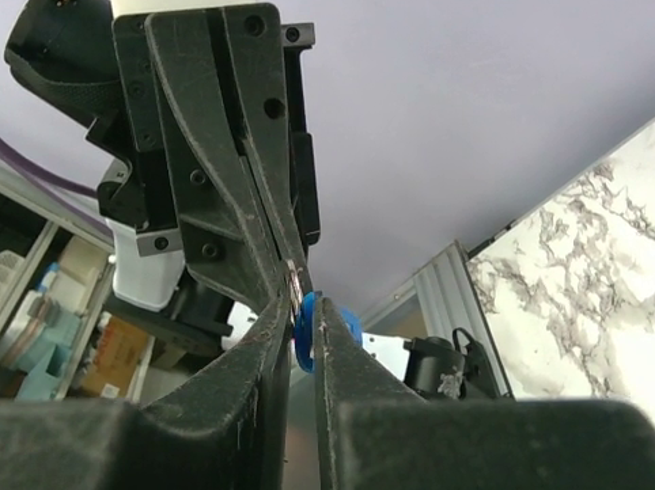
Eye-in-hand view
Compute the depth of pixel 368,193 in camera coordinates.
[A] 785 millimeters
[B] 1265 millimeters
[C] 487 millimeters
A
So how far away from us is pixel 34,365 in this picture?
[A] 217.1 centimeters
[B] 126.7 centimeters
A
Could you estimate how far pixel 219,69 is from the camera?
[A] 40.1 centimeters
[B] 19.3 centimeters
B
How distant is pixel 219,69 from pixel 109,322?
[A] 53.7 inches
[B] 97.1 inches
B
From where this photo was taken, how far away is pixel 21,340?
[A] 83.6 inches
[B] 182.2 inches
A
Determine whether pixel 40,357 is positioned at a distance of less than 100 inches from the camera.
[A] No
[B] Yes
B
